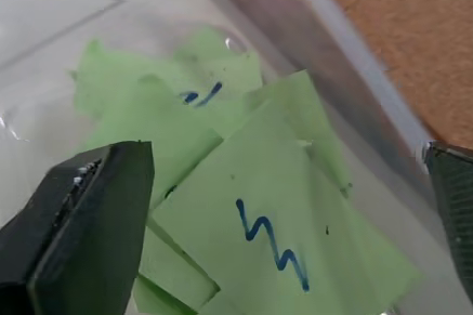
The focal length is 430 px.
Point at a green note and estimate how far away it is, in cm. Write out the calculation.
Location: (356, 274)
Opposite edges: (231, 298), (340, 195)
Size in pixels = sqrt((340 - 231)**2 + (298 - 195)**2) = 150 px
Real size ~ 5.0 cm
Distance from the camera = focal length * real size / size in pixels = 430 * 5.0 / 150 = 14.3 cm
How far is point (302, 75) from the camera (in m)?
0.165
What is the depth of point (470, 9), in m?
0.226
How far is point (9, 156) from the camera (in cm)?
17.4
